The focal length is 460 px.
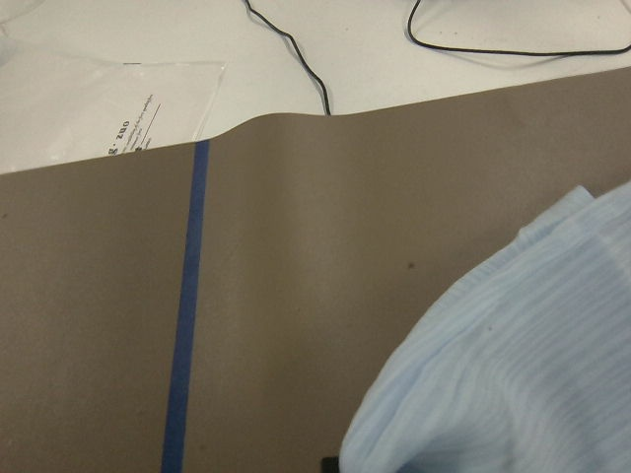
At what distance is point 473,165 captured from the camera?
0.268 meters

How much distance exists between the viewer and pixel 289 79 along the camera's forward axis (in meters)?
0.501

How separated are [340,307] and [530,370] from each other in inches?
3.57

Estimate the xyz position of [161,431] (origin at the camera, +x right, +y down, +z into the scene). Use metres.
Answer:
(-0.072, 0.090, 0.214)

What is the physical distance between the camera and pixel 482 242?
0.240m

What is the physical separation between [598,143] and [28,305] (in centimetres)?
34.2

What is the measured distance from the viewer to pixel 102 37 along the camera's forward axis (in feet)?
1.977

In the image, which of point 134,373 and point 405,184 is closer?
point 134,373

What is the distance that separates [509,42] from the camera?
1.573 ft

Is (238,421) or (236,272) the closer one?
(238,421)

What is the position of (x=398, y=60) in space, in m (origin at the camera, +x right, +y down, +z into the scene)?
(0.088, -0.191, 0.490)

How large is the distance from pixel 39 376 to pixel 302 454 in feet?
0.477

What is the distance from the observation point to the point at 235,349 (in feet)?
0.754

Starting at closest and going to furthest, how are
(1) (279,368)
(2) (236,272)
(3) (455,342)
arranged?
(3) (455,342) → (1) (279,368) → (2) (236,272)

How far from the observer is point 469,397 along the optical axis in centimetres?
18.7

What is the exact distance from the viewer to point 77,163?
0.323 m

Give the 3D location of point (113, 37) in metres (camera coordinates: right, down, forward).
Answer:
(-0.264, -0.264, 0.599)

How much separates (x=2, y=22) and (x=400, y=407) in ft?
2.616

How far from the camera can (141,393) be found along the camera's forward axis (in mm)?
225

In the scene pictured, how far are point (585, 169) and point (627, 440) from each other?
142mm

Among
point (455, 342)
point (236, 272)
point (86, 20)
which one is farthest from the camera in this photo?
point (86, 20)

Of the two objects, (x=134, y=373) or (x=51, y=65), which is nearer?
(x=134, y=373)
